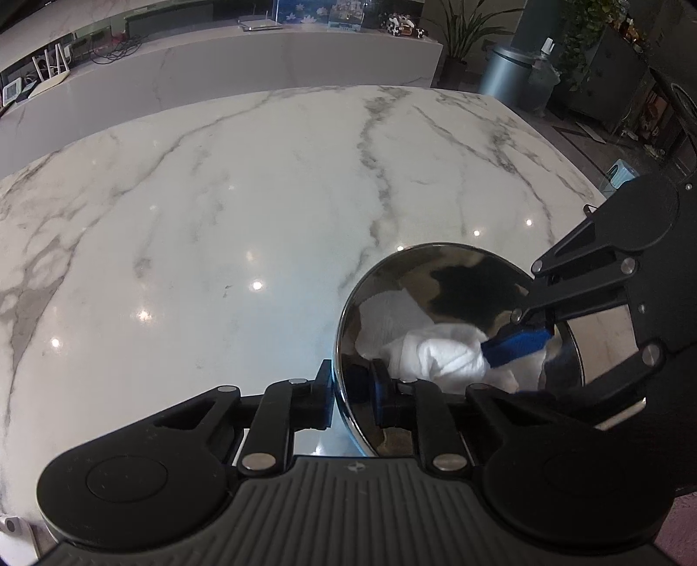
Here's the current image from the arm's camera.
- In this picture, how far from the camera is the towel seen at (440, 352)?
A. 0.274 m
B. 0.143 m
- B
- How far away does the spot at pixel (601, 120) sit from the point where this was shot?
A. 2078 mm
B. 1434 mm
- A
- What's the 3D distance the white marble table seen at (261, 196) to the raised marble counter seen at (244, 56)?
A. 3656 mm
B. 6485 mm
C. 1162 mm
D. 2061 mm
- C
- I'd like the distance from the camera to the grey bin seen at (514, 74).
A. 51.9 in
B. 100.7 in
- A
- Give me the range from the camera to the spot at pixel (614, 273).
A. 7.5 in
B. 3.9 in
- B
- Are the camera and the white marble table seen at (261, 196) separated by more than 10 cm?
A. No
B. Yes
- B
